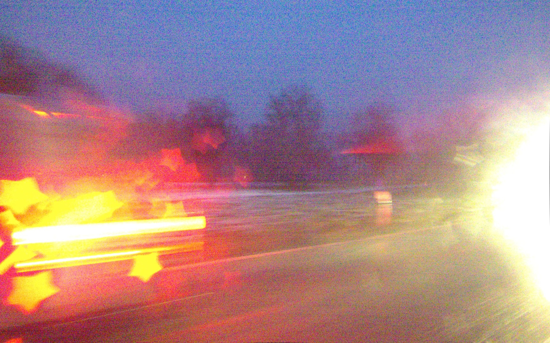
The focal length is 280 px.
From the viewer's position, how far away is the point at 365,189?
21.0 metres

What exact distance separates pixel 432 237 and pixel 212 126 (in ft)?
21.3

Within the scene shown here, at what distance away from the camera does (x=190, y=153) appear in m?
2.34

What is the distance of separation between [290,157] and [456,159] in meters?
33.1

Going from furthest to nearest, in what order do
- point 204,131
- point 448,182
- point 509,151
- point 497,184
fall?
point 509,151
point 448,182
point 497,184
point 204,131

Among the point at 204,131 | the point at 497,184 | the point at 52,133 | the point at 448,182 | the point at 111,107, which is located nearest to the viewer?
the point at 52,133

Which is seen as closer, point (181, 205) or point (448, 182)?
point (181, 205)

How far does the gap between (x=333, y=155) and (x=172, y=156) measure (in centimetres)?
5755

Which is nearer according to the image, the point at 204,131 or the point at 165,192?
the point at 165,192

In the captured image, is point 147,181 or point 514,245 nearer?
point 147,181

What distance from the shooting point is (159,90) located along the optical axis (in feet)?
6.87

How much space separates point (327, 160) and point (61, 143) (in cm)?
5828

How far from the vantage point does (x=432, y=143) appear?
85.9ft

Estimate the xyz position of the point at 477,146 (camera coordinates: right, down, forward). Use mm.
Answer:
(27746, -3614, 39088)

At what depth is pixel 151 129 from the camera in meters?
2.24

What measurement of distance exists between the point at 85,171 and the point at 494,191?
24897mm

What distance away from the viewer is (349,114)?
37736 millimetres

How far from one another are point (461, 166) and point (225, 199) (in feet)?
264

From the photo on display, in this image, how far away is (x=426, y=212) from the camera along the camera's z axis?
1022 cm

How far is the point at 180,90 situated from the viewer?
2164 mm

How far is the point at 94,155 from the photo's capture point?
1952mm

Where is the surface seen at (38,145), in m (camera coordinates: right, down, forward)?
(-1.53, -0.18, 1.81)

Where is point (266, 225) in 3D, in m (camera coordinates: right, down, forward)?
(-0.30, 1.43, 8.02)
